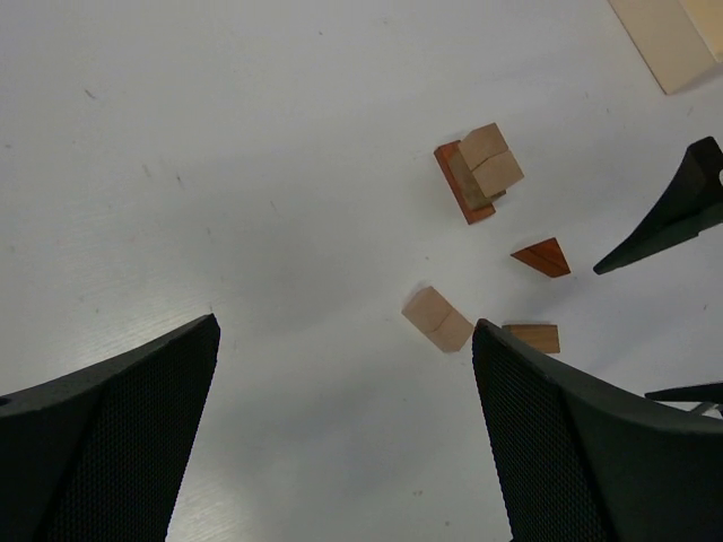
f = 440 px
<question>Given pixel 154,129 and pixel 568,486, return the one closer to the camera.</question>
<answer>pixel 568,486</answer>
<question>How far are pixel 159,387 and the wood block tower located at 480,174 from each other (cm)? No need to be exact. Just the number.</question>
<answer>38</answer>
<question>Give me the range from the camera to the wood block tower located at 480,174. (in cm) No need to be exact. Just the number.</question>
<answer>43</answer>
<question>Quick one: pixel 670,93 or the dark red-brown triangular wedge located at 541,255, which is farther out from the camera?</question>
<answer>pixel 670,93</answer>
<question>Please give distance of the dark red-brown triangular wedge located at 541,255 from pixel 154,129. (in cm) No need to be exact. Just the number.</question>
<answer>40</answer>
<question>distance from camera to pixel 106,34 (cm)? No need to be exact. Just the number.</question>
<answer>41</answer>
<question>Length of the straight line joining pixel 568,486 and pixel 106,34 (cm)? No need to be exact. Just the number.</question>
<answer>50</answer>
